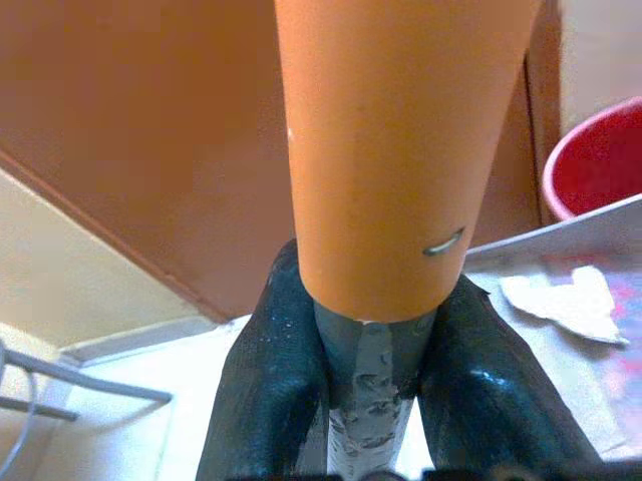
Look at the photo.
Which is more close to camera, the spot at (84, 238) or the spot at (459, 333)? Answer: The spot at (459, 333).
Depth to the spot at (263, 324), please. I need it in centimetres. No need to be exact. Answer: Around 6 centimeters.
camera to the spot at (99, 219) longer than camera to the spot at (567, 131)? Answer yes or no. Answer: Yes.
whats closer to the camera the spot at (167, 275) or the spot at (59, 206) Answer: The spot at (59, 206).
